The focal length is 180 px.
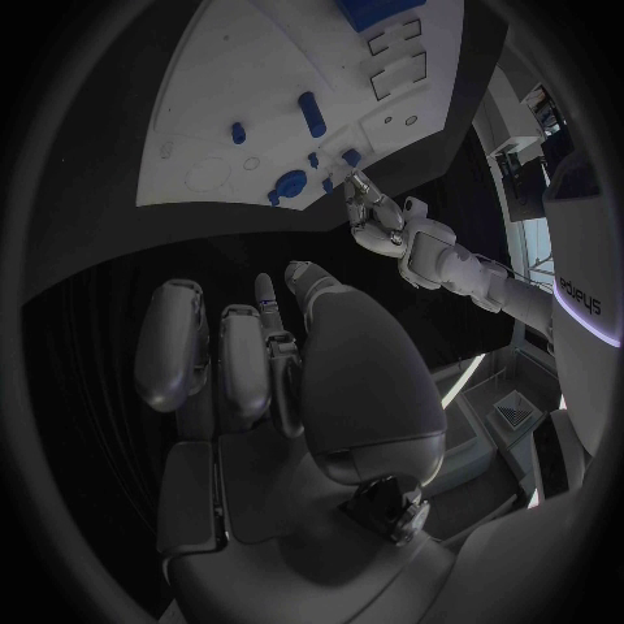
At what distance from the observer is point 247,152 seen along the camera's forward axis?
0.594 feet

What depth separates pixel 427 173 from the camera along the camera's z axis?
1.476 ft

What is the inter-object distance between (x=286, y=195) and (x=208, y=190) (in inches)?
5.65

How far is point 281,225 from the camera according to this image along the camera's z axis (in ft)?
1.671

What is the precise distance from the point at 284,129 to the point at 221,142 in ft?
0.235

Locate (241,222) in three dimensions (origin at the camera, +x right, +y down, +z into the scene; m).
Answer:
(-0.155, -0.165, 0.370)

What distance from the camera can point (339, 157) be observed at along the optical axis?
261mm

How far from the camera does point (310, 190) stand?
0.359m

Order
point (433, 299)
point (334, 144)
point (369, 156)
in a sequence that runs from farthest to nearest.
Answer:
point (433, 299) > point (369, 156) > point (334, 144)

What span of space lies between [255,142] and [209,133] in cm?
5.9

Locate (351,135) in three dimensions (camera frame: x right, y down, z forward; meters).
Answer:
(0.067, -0.214, 0.210)

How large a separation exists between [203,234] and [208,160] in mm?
202

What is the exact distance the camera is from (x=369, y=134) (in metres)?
0.214

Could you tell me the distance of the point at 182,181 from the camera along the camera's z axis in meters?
0.164

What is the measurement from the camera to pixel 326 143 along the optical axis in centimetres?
21.6

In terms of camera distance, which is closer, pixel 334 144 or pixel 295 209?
pixel 334 144

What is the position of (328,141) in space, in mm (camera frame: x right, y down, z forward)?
(31, -204, 213)

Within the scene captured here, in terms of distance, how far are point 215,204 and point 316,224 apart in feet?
1.492

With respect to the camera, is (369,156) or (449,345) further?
(449,345)

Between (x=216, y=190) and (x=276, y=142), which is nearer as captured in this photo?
(x=276, y=142)

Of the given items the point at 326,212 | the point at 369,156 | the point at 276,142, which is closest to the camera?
the point at 276,142

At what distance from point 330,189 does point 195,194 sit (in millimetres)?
265

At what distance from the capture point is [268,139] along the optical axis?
0.166 metres
